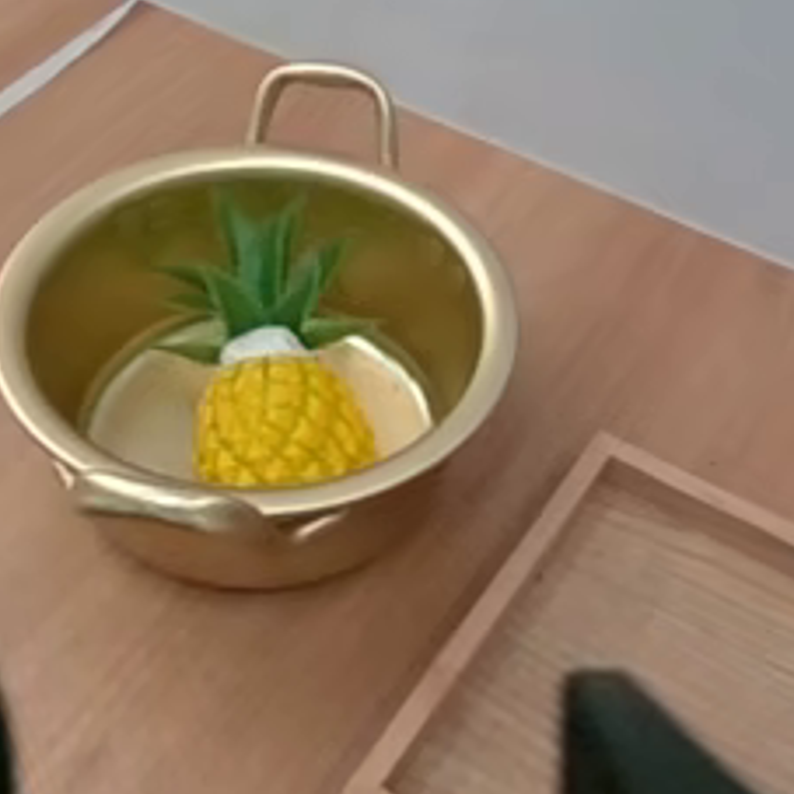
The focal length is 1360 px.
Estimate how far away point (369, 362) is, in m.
0.498
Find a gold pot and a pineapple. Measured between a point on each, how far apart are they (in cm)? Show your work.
Gold pot: pixel (85, 299), depth: about 47.0 cm
Pineapple: pixel (278, 417), depth: about 41.8 cm
Offset across the image: about 8.3 cm
Depth offset = 47.0 - 41.8 = 5.2 cm
Straight-line distance = sqrt(offset across the image^2 + depth offset^2) = sqrt(8.3^2 + 5.2^2) = 9.8 cm
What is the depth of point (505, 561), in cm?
45.6
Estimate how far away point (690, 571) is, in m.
0.447
